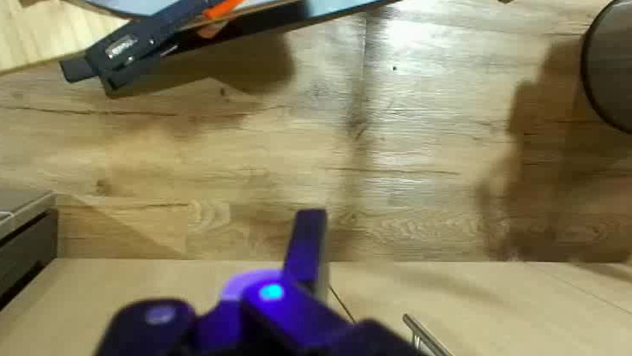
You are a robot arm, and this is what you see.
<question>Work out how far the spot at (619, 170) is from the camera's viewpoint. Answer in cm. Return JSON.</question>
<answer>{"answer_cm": 132.3}</answer>
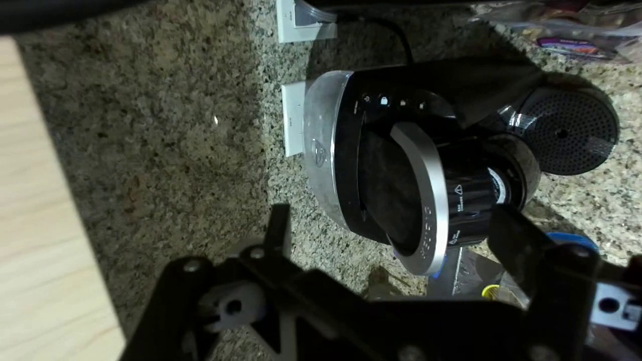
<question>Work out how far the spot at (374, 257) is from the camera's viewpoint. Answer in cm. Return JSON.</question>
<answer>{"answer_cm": 88.7}</answer>
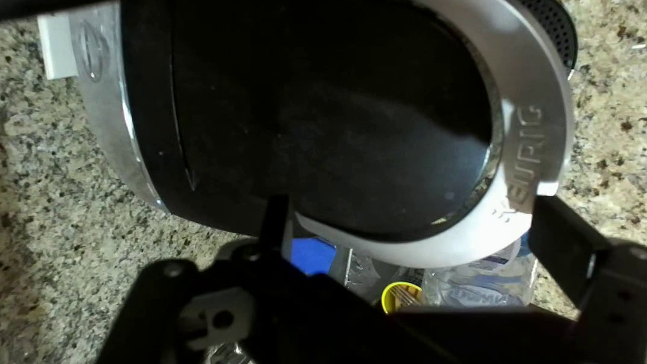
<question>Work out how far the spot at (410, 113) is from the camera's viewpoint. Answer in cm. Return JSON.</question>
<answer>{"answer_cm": 17.5}</answer>
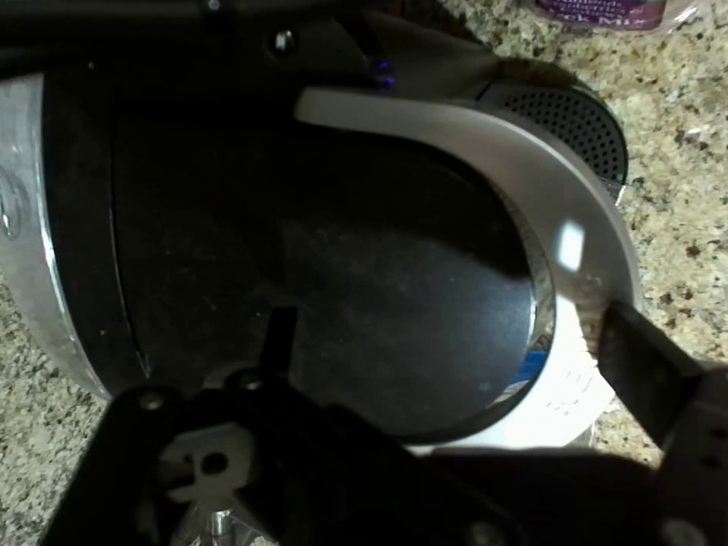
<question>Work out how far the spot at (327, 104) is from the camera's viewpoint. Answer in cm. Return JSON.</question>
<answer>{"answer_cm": 17.1}</answer>
